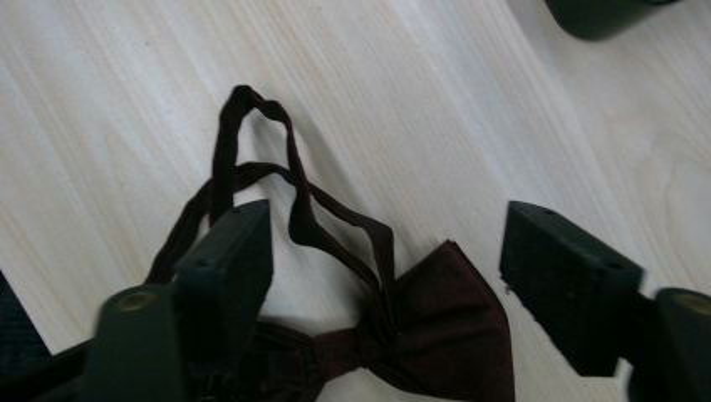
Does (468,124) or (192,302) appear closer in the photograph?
(192,302)

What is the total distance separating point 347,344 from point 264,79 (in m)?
0.11

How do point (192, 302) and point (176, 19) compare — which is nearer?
point (192, 302)

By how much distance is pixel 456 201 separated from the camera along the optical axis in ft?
0.48

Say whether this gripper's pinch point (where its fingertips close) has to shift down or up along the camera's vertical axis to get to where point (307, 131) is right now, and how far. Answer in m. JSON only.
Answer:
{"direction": "up", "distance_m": 0.037}

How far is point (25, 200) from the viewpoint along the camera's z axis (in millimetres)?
147

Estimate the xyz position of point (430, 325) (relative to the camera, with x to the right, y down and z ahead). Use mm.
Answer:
(30, 49, 143)

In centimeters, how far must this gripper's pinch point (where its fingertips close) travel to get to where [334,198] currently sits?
4.0

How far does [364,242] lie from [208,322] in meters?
0.09

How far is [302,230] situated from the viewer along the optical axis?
0.15m

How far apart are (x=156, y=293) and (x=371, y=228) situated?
9.1 cm

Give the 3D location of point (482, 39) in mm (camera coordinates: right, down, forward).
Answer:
(52, -66, 147)

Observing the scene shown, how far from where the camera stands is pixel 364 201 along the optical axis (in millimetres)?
148

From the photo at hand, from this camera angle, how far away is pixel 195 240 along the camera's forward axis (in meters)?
0.15

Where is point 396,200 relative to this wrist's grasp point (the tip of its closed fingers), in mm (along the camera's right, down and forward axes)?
(8, -9, 35)

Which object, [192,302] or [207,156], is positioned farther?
[207,156]

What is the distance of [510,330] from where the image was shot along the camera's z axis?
14.8 centimetres

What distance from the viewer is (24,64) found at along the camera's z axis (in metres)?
0.15

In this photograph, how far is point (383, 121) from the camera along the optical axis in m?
0.15

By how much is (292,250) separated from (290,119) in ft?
0.17

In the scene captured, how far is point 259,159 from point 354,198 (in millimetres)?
42

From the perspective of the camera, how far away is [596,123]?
0.15m

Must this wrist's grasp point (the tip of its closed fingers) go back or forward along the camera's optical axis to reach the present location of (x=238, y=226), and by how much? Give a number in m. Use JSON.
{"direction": "back", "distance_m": 0.028}

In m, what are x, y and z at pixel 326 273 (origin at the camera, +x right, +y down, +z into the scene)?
(-0.011, 0.029, 0.148)

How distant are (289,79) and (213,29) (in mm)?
37
